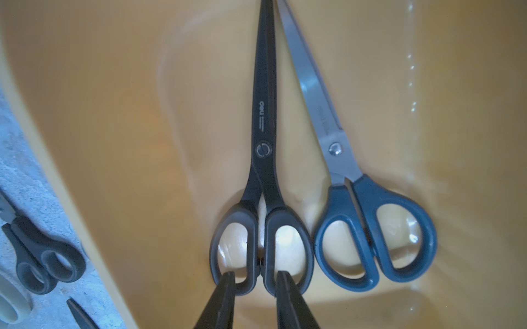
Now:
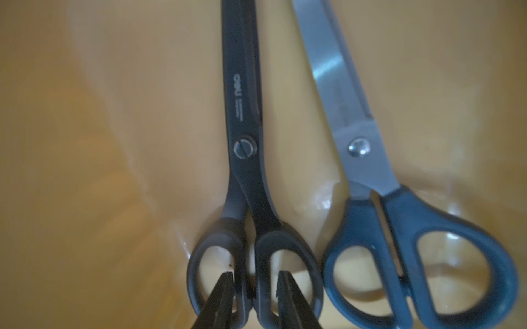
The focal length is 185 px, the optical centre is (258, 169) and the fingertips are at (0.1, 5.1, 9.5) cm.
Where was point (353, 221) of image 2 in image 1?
[334, 201]
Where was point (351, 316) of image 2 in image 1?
[335, 278]
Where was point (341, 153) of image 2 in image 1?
[325, 154]
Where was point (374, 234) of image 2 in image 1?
[348, 209]
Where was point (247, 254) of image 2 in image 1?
[258, 229]
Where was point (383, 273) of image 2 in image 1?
[356, 238]
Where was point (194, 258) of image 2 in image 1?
[217, 231]
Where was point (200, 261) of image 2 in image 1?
[222, 234]
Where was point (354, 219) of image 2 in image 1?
[334, 200]
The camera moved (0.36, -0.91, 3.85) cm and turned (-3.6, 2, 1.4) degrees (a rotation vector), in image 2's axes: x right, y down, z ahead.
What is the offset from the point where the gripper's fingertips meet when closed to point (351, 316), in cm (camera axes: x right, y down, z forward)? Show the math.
Match in image 1: (335, 278)
Lens distortion: small
With the camera's turn undone = (335, 278) rotated by (3.6, -2, -1.4) degrees = (327, 260)
Disparity in y = 260 - 316 = -56 px
Pixels from centre = 260 - 169 = 91 px
Depth = (focal length × move down - pixels from centre × move ahead) / disparity = (185 × (-0.91) - 91 × 3.85) / (-56) = (-168.35 - 350.35) / (-56) = -518.7 / (-56) = 9.3 cm
Right of the camera ≈ 4.7 cm
Down from the camera ≈ 6.9 cm
Offset = (right, down, depth) - fingertips = (4.7, 6.9, 9.3) - (0.1, 5.1, 9.5) = (4.6, 1.8, -0.2) cm
Between the fingers? maybe
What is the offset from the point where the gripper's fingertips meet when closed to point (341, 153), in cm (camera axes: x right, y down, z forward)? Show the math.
Match in image 1: (325, 154)
Lens distortion: small
With the camera's turn undone = (325, 154) rotated by (3.6, -2, -1.4) degrees = (318, 141)
Disparity in x = 318 - 341 = -23 px
Pixels from centre = 318 - 258 = 60 px
Depth = (focal length × move right - pixels from centre × move ahead) / disparity = (185 × 0.36 - 60 × 3.85) / (-23) = (66.6 - 231) / (-23) = -164.4 / (-23) = 7.1 cm
Right of the camera = (x - centre x) × depth / focal length = (341 - 258) × 7.1 / 185 = 3.2 cm
Down from the camera = (y - centre y) × depth / focal length = (153 - 169) × 7.1 / 185 = -0.6 cm
Offset = (right, down, depth) - fingertips = (3.2, -0.6, 7.1) - (0.1, 5.1, 9.5) = (3.1, -5.7, -2.4) cm
Between the fingers? no
